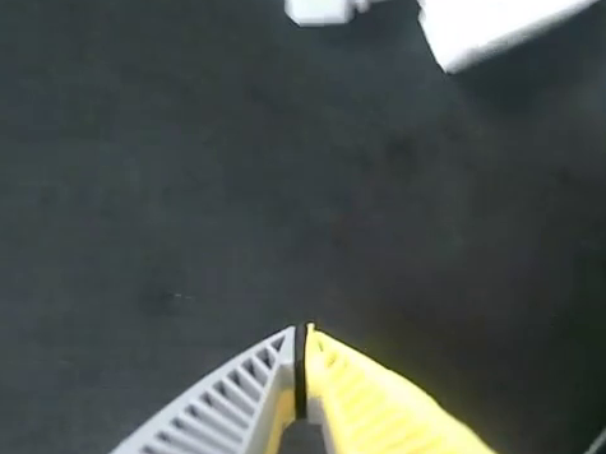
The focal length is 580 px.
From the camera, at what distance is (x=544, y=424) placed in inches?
5.97

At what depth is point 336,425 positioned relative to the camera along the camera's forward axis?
0.10 meters

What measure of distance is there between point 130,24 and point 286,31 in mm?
55

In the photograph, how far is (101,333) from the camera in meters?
0.17

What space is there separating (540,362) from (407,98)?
0.09 m

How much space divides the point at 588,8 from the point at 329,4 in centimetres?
8.7

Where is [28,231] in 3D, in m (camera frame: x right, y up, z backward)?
(-0.086, -0.001, -0.187)

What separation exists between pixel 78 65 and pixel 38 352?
0.10m

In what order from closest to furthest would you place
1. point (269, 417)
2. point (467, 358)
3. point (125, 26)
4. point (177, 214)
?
point (269, 417) < point (467, 358) < point (177, 214) < point (125, 26)

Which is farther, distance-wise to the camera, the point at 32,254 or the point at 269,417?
the point at 32,254

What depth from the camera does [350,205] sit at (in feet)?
0.58

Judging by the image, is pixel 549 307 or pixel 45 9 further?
pixel 45 9

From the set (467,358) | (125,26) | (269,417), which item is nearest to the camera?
(269,417)

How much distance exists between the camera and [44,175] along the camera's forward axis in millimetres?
193

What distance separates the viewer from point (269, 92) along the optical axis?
0.639ft

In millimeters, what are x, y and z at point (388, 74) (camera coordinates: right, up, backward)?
(28, 50, -192)

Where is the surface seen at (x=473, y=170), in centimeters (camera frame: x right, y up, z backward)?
(5.3, 1.8, -17.8)

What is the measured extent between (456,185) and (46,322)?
13.0 cm

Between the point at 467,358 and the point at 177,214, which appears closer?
the point at 467,358

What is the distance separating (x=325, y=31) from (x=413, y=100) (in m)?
0.04

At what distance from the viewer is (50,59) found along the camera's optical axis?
0.21 meters

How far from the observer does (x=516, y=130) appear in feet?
0.59

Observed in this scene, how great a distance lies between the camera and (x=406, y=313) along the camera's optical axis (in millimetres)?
165
